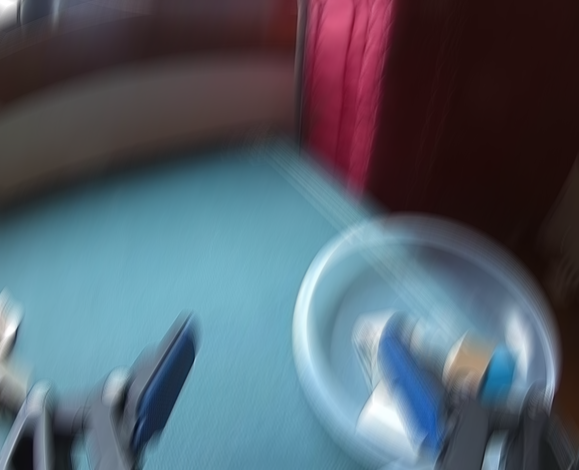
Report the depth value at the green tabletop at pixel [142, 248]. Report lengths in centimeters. ~27.5 centimeters
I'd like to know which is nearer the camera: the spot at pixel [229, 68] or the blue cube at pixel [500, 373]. the blue cube at pixel [500, 373]
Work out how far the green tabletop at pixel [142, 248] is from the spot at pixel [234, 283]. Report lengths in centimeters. ~10.9 centimeters
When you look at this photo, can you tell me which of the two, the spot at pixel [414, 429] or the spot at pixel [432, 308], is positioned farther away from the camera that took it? the spot at pixel [432, 308]
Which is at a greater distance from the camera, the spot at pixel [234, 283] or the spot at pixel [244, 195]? the spot at pixel [244, 195]
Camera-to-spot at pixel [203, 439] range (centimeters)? ~14.7 centimeters
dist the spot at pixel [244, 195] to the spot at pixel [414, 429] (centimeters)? ~32.3 centimeters
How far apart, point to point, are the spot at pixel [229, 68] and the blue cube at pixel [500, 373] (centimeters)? ~53.4 centimeters
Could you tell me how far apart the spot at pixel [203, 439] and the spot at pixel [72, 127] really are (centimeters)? ~47.5 centimeters
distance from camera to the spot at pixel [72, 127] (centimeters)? ~35.9 centimeters
